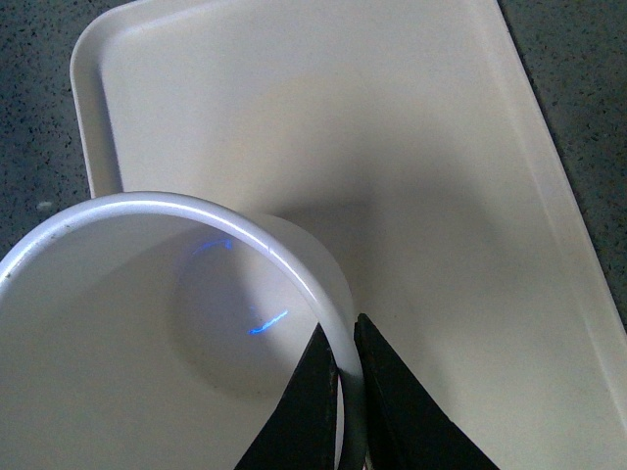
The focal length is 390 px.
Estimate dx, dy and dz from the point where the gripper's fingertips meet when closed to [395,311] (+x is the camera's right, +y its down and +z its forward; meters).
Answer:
(0.031, 0.012, 0.085)

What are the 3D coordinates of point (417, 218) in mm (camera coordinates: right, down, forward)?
(51, -10, 191)

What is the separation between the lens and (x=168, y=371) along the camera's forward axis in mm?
154

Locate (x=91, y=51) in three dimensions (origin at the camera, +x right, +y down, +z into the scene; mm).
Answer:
(-121, -103, 210)

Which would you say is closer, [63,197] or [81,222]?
[81,222]

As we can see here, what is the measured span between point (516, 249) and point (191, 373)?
0.520 feet

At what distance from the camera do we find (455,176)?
192 millimetres

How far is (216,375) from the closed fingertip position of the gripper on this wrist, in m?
0.089

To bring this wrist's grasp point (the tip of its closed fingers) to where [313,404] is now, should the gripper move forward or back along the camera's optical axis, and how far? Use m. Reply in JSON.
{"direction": "back", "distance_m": 0.032}

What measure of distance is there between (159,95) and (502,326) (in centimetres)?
20.9

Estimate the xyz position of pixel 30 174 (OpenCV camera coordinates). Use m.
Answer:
(-0.151, -0.035, 0.206)

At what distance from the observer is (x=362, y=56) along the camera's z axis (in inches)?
7.99

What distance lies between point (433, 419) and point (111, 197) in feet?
0.244

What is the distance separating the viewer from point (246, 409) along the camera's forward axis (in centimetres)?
16.0

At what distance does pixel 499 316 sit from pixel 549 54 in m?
0.137

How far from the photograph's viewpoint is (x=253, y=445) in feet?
0.200

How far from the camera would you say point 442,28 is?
0.664ft

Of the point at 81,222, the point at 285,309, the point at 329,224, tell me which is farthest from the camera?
the point at 329,224

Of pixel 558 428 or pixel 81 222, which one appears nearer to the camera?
pixel 81 222

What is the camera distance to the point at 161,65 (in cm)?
20.9

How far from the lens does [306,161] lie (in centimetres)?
19.8

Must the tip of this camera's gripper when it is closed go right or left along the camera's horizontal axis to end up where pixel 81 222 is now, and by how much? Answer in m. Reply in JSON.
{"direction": "left", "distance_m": 0.056}

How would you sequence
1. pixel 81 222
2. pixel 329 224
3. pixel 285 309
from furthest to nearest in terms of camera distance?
1. pixel 329 224
2. pixel 285 309
3. pixel 81 222

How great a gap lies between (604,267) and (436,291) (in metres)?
0.080

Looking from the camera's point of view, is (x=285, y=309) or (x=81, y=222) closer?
(x=81, y=222)

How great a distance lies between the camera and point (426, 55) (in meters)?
0.201

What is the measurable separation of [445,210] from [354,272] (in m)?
0.054
